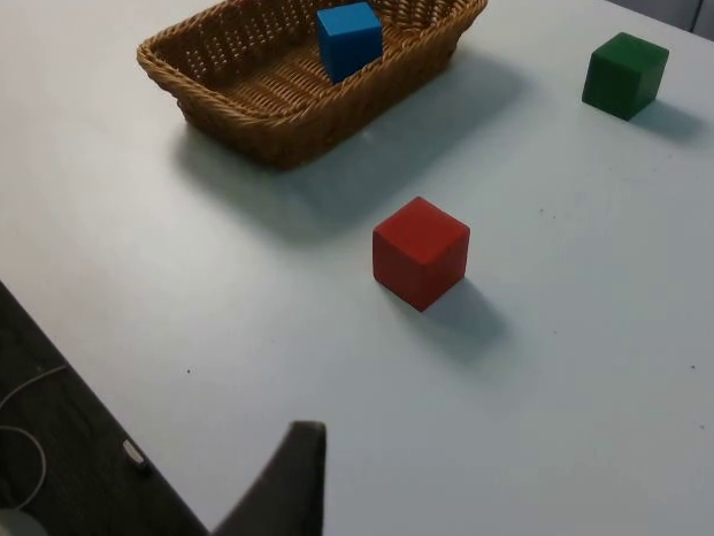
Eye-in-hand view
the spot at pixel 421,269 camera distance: 467 mm
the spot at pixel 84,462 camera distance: 1305 mm
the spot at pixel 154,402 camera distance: 456 mm
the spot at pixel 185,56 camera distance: 657 mm
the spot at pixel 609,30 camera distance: 748 mm
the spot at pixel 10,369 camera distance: 1461 mm
